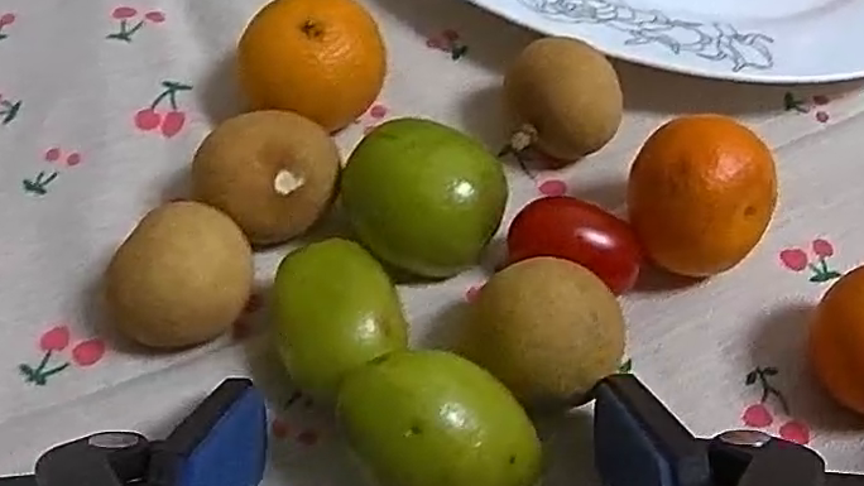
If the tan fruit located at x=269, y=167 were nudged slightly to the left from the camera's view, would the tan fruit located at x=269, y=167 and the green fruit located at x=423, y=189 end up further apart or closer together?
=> further apart
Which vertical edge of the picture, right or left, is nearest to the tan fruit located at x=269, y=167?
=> left
